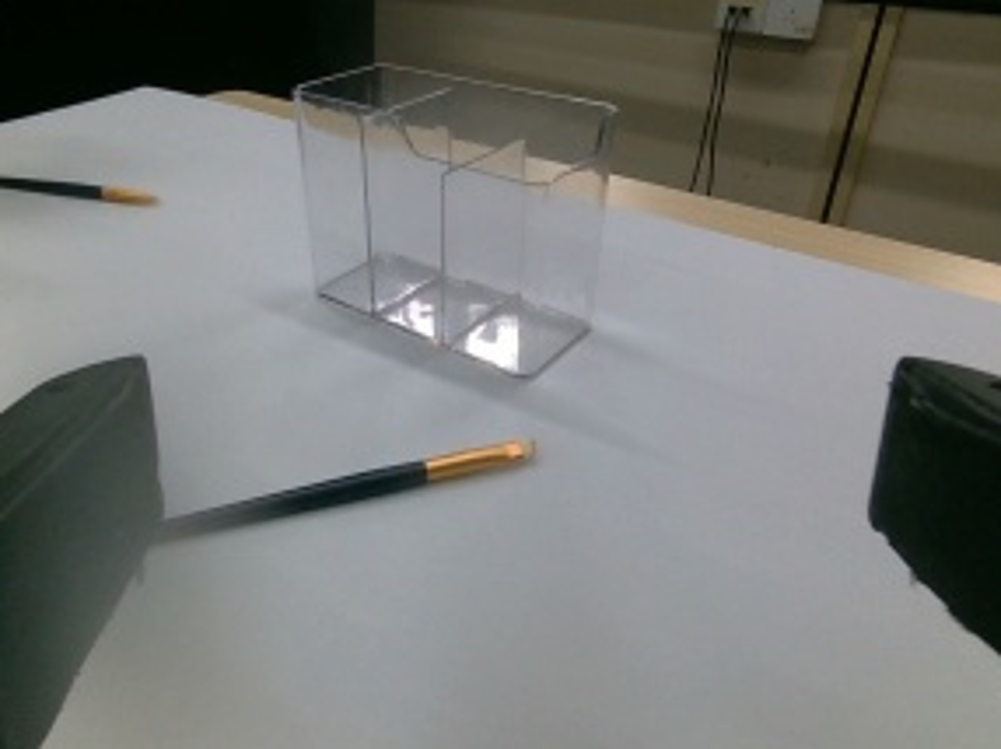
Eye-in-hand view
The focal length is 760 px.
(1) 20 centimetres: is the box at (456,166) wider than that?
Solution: No
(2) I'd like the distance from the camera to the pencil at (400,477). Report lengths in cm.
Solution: That's 25.8 centimetres.
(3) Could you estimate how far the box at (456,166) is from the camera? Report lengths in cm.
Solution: Maybe 28.4 centimetres.
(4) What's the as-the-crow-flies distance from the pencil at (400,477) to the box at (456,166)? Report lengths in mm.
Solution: I get 116 millimetres.
